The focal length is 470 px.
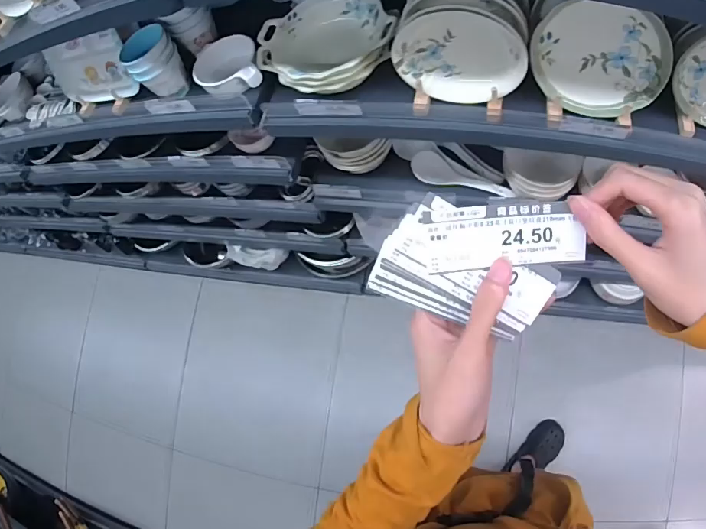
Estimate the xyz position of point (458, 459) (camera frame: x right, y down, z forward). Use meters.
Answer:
(0.067, 0.129, 0.286)

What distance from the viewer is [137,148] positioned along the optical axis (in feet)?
3.345

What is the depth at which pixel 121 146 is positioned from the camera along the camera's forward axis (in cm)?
102.1

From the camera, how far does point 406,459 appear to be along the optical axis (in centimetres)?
29.9

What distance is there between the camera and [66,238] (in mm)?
1761

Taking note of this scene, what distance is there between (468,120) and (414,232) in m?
0.444

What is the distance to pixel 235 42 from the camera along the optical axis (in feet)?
2.299

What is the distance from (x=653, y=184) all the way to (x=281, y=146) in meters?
0.768

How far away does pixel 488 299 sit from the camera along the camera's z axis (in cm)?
26.8

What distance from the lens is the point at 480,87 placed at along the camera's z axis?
1.965ft

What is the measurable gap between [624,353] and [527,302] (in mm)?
1395

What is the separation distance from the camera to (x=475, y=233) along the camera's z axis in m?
0.272

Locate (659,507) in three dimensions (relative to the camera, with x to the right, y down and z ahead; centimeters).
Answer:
(100.4, 82.7, 117.2)

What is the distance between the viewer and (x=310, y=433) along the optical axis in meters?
1.580

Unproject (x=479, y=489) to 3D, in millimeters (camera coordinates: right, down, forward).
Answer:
(158, 294, 546)

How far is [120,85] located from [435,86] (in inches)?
23.29

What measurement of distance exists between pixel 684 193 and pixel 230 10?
887 millimetres

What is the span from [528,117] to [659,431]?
1263 millimetres
